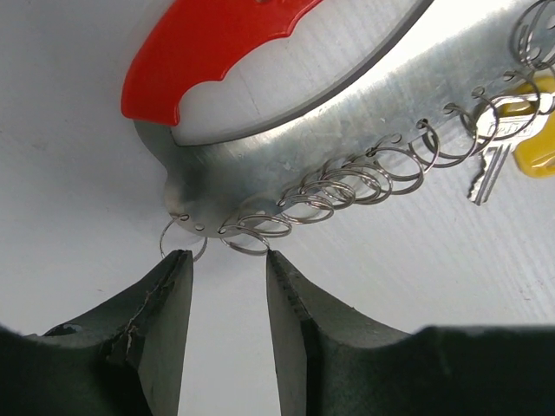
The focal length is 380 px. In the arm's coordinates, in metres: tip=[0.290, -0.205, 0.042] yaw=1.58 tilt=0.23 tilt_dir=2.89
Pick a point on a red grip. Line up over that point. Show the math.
Red grip: pixel (207, 32)
Where the gripper would land: (226, 228)
Offset right in the picture ≈ -0.004 m
Offset up in the picture ≈ 0.079 m
Picture right, in the arm's axes = (cos(yaw), sin(yaw)) = (cos(1.58), sin(1.58)) = (-0.009, 1.000)
Picture up, in the arm's axes = (-sin(yaw), cos(yaw)) = (-1.000, -0.009)
Move = offset right × picture right + offset up × picture up = -0.004 × (-0.009, 1.000) + 0.079 × (-1.000, -0.009) = (-0.079, -0.005) m
Target = tip + move = (0.290, -0.205) + (-0.079, -0.005) = (0.211, -0.210) m
Distance to move = √((-0.079)² + (-0.005)²) = 0.079 m
Lined up to begin with (within 0.02 m)? 0.079 ≥ 0.02, so no
